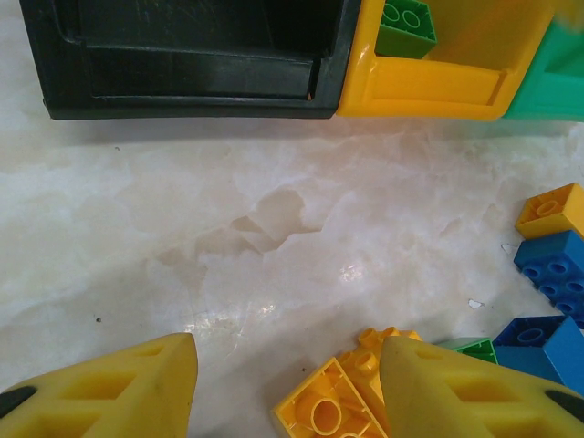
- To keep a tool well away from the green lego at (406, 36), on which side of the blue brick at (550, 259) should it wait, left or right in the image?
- right
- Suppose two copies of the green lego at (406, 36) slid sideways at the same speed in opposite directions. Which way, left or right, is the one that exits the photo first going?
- right
